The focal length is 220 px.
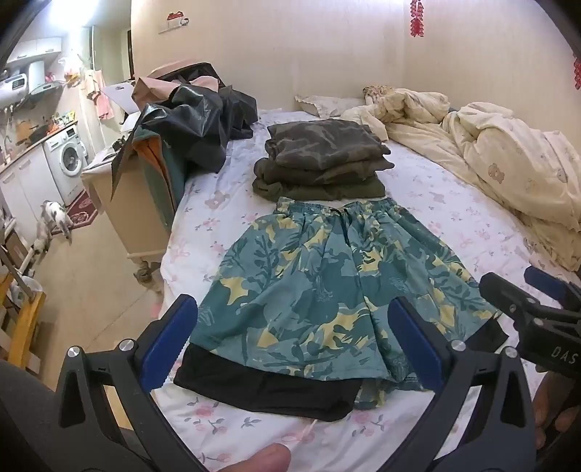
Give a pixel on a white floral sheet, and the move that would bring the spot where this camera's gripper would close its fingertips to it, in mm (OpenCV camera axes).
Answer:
(435, 189), offset (451, -175, 458)

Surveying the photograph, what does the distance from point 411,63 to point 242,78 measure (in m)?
1.354

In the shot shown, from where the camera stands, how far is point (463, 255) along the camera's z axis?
380 mm

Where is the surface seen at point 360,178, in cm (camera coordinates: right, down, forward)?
(16.6, -13.5, 51.2)

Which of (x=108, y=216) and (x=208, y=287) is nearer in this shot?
(x=208, y=287)

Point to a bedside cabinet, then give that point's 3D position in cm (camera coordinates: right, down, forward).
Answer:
(134,214), at (-56.9, -7.1, 66.4)

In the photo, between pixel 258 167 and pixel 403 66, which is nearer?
pixel 258 167

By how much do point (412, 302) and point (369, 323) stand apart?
0.285 ft

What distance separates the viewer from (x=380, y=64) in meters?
1.323

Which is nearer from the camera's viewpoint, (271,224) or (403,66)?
(271,224)

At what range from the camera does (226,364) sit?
8.96 inches

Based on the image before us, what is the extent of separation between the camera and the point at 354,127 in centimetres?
55.7

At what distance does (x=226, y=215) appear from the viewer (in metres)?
0.478

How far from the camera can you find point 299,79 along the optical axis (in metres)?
1.353

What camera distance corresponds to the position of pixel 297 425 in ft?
0.590

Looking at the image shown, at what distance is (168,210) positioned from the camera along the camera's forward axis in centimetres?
48.8

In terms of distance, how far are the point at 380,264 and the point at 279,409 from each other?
0.276 metres

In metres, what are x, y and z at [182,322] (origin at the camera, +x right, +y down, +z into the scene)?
(-0.050, 0.041, 0.088)

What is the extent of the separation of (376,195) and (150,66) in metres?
1.667
